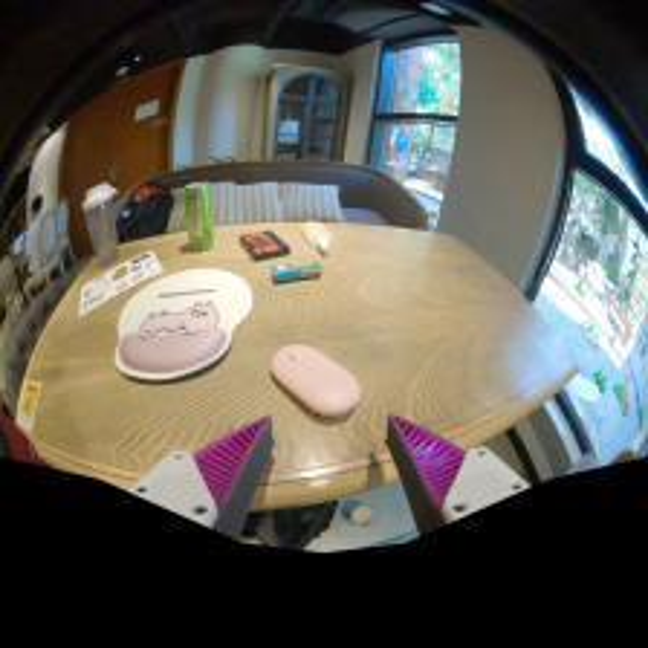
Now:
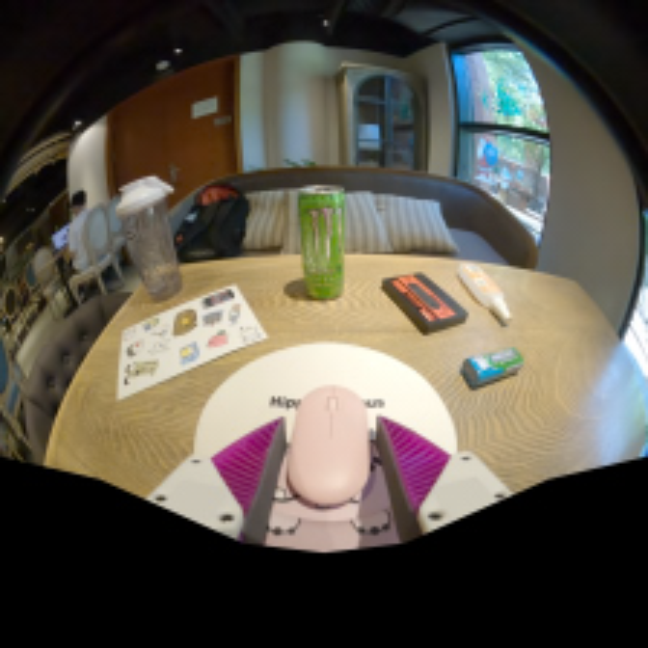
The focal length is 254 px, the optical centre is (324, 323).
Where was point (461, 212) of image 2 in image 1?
[358, 193]
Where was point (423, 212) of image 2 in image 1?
[319, 195]
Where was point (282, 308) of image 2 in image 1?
[175, 258]
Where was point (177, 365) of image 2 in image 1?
[114, 292]
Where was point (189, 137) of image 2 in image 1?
[129, 139]
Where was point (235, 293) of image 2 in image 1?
[151, 255]
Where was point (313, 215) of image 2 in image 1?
[192, 199]
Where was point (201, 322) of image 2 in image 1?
[129, 271]
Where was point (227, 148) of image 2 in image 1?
[160, 148]
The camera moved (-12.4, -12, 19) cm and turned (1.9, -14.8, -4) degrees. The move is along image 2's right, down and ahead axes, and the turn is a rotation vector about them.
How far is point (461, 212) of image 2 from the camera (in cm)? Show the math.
Match in image 1: (358, 193)
Lens distortion: too large to triangulate
Estimated depth: about 115.4 cm
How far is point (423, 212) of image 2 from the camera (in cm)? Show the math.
Match in image 1: (319, 195)
Lens distortion: too large to triangulate
Estimated depth: about 104.4 cm
